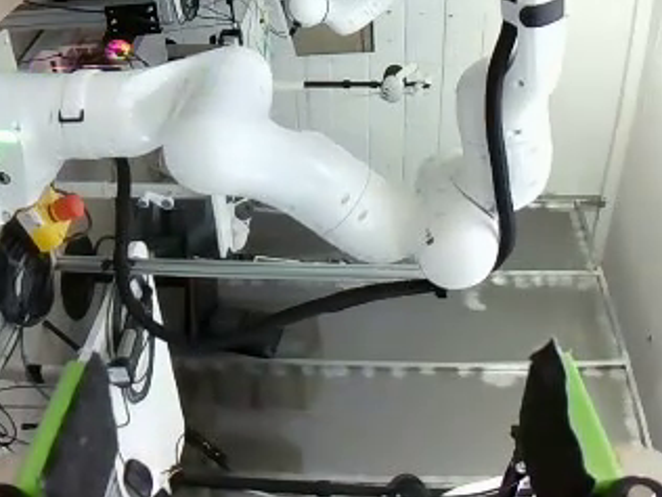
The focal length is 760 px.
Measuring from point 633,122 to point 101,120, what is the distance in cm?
332.0

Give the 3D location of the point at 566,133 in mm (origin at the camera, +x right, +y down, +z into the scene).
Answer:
(1253, -589, 3854)

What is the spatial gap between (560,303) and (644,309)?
0.487 meters

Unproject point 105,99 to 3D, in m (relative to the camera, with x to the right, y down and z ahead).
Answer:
(-0.272, -0.177, 0.875)

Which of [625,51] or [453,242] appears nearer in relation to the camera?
[453,242]

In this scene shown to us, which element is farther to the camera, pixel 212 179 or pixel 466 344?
pixel 466 344

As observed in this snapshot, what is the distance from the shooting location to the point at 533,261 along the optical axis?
402.4 cm

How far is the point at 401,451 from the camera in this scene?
10.558 feet

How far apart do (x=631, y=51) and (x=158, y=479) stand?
123.05 inches

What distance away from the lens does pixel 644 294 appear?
3.476 meters

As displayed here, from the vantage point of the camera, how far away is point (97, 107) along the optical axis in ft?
2.866

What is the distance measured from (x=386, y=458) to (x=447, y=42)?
1.983 metres

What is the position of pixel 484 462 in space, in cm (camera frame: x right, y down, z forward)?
(67.3, 93.4, 317.7)

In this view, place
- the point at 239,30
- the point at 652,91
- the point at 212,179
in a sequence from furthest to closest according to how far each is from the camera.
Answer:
the point at 652,91
the point at 239,30
the point at 212,179

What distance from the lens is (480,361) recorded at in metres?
3.575

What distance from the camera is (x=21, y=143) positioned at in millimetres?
883

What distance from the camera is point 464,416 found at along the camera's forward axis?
334.4cm

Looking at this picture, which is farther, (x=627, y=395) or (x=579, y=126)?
(x=579, y=126)

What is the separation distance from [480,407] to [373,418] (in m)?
0.492

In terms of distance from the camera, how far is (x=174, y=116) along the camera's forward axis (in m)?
0.862

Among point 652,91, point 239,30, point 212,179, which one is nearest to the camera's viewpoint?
point 212,179

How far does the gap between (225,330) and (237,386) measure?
0.882 feet

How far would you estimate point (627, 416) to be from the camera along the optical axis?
3.377 meters
